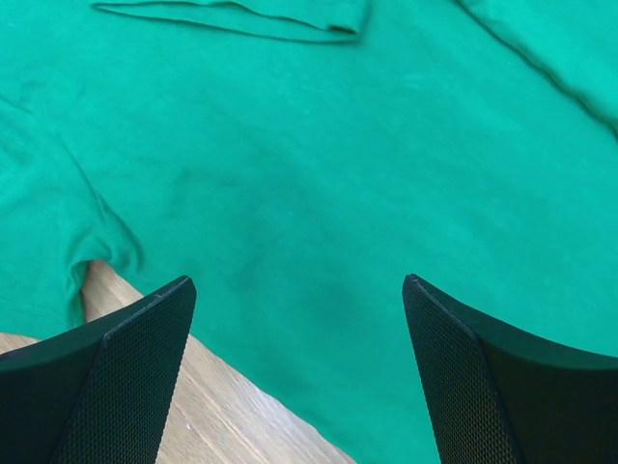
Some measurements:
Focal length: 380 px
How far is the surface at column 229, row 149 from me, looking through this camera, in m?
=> 0.23
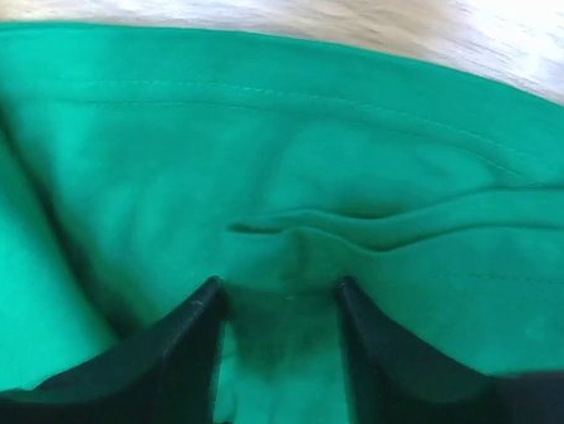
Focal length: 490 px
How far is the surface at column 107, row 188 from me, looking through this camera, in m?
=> 0.15
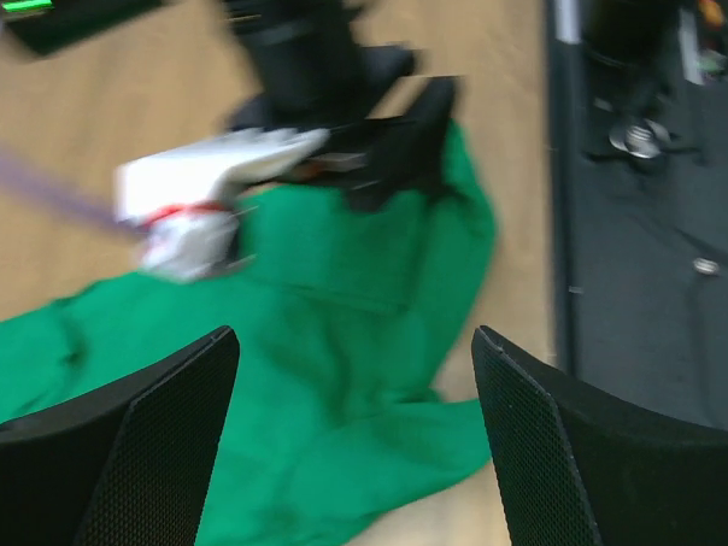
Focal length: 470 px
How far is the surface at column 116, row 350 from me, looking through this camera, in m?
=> 0.39
